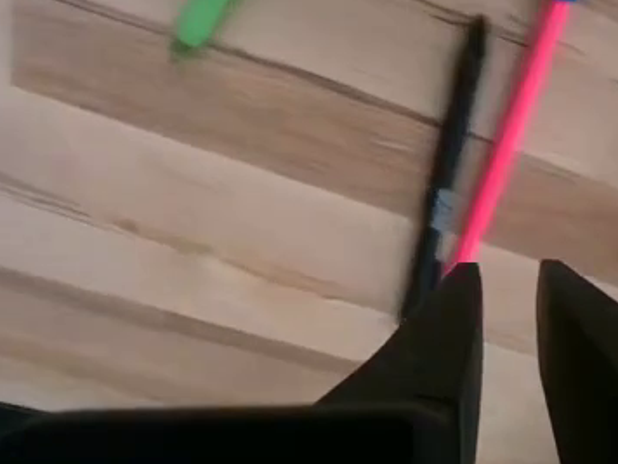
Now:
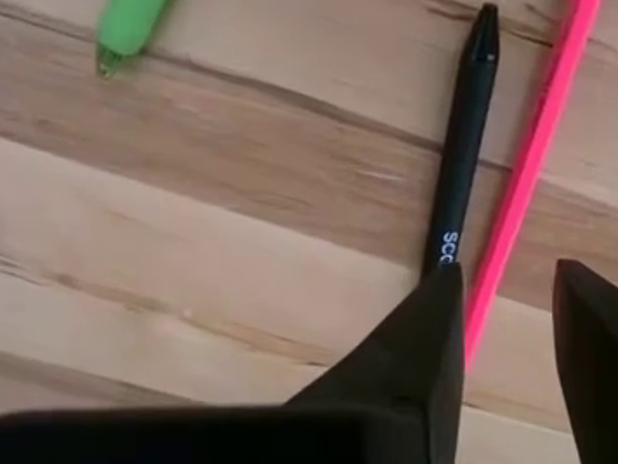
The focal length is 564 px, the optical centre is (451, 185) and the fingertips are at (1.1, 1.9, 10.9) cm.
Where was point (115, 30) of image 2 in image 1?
[187, 26]
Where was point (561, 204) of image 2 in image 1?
[532, 169]
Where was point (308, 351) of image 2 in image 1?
[327, 287]
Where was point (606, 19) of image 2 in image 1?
[570, 28]
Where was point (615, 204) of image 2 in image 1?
[575, 170]
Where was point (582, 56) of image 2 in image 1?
[552, 57]
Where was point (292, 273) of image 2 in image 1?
[315, 222]
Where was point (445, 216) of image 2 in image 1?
[441, 178]
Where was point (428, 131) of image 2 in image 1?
[430, 111]
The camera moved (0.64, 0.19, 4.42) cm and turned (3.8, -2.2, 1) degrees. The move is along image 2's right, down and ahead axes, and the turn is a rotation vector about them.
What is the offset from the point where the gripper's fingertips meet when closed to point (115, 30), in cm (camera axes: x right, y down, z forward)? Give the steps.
Match in image 1: (187, 26)
Lens distortion: small
Without the rotation = (187, 26) rotated by (-3.8, 2.2, -1) degrees = (215, 72)
Shift in x = 215 - 115 = 100 px
Pixels from centre = 215 - 451 = -236 px
Depth = (focal length × move right - pixels from centre × move ahead) / shift = (564 × 0.64 - (-236) × 4.42) / 100 = (360.96 - (-1043.12)) / 100 = 1404.08 / 100 = 14.0 cm
Right of the camera = (x - centre x) × depth / focal length = (115 - 451) × 14.0 / 564 = -8.3 cm
Down from the camera = (y - centre y) × depth / focal length = (30 - 185) × 14.0 / 564 = -3.8 cm
From the fingertips = (right, down, depth) - fingertips = (-8.3, -3.8, 14.0) - (1.1, 1.9, 10.9) = (-9.4, -5.7, 3.1) cm
Between the fingers? no
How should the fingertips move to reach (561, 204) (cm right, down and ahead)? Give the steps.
Match in image 1: (532, 169)
Lens distortion: small
Without the rotation = (532, 169) rotated by (-3.8, 2.2, -1) degrees = (554, 205)
Shift in x = 554 - 561 = -7 px, too small to triangulate
Depth ≈ 17.0 cm
Right of the camera = (x - centre x) × depth / focal length = (561 - 451) × 17.0 / 564 = 3.3 cm
Down from the camera = (y - centre y) × depth / focal length = (204 - 185) × 17.0 / 564 = 0.6 cm
From the fingertips = (right, down, depth) - fingertips = (3.3, 0.6, 17.0) - (1.1, 1.9, 10.9) = (2.2, -1.3, 6.1) cm
Between the fingers? no
